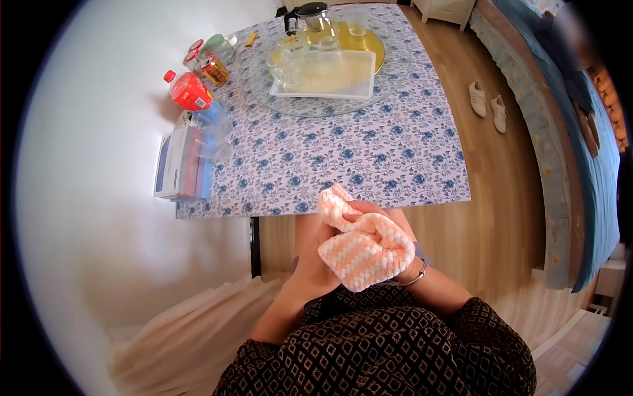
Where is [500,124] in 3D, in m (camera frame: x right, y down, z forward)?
(1.155, -0.489, 0.891)

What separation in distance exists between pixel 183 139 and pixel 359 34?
582 mm

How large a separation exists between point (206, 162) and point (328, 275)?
1.450 feet

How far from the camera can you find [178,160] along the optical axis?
41.2 cm

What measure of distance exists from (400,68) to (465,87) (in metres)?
1.169

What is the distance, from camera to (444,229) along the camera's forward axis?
918 mm

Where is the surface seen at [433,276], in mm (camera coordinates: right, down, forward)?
(165, 118, 263)

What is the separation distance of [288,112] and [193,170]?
299 mm

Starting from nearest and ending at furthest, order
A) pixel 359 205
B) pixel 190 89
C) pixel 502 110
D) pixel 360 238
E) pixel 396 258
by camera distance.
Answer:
1. pixel 396 258
2. pixel 360 238
3. pixel 359 205
4. pixel 190 89
5. pixel 502 110

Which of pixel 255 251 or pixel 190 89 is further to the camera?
pixel 255 251

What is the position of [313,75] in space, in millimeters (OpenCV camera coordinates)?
(-30, -314, 448)

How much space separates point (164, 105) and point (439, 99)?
0.787 m

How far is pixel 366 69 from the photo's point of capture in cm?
41.9

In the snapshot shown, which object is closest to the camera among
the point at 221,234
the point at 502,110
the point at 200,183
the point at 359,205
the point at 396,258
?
the point at 396,258

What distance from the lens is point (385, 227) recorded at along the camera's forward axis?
0.204m

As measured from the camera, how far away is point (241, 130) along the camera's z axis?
0.491 metres

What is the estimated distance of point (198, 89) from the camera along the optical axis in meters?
0.385

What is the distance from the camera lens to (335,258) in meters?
0.225

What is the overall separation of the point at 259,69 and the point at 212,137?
0.866ft

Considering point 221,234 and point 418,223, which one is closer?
point 221,234

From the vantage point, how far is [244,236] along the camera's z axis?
0.928m

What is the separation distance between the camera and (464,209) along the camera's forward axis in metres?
0.907

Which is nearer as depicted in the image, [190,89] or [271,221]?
[190,89]
